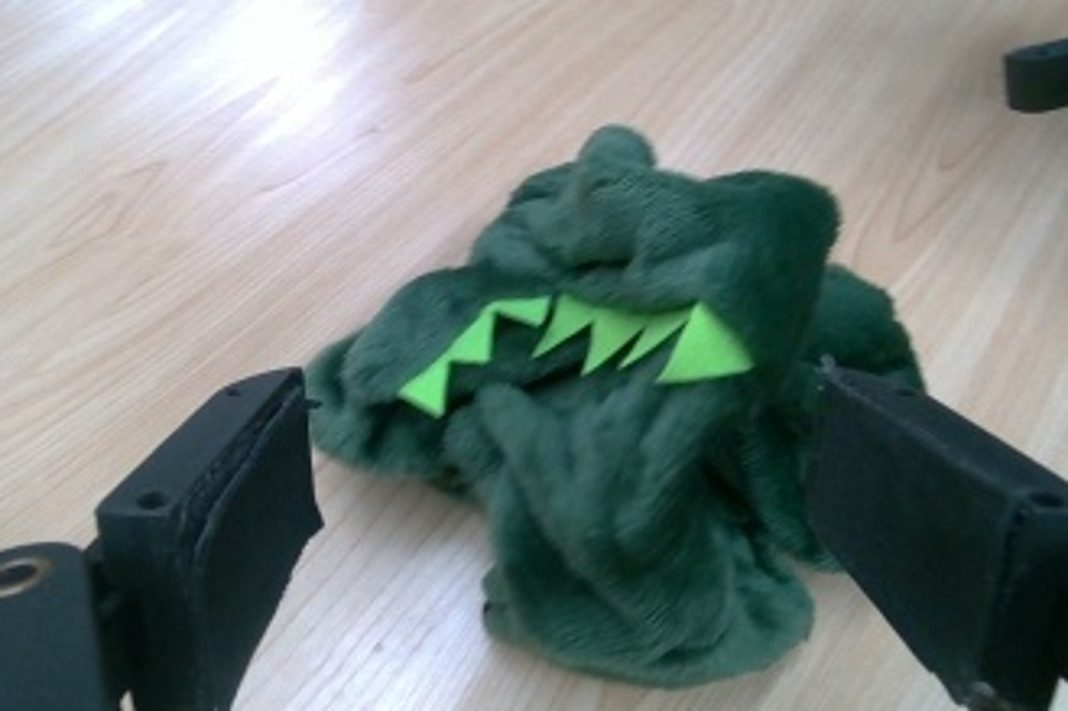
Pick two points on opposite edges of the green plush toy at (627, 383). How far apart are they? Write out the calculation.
Physical size ≈ 13.3 cm
Opposite edges: (493, 225), (806, 594)
Apparent size = √((806 - 493)² + (594 - 225)²) = 484 px
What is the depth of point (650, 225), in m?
0.135
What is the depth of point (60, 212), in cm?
30.0
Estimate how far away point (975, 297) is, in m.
0.269
